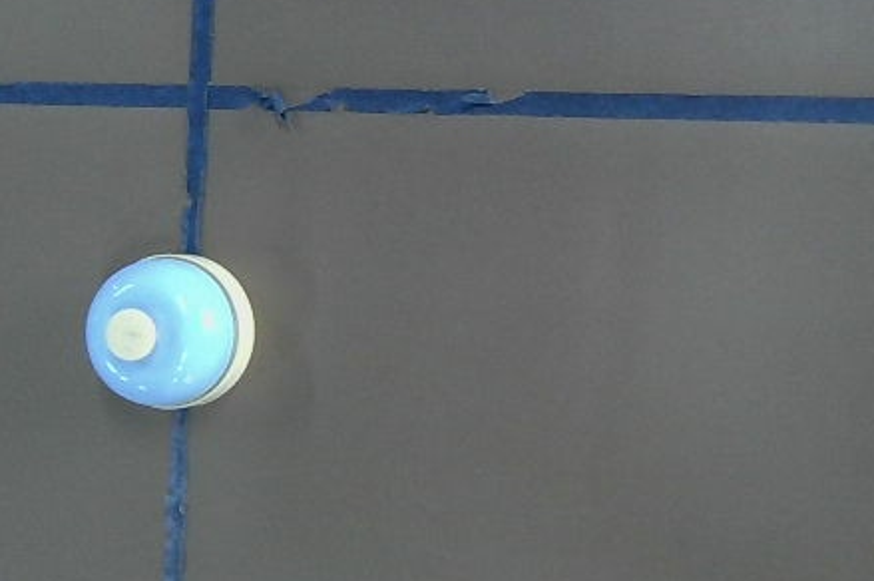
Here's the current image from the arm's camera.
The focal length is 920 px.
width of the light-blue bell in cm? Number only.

6.4

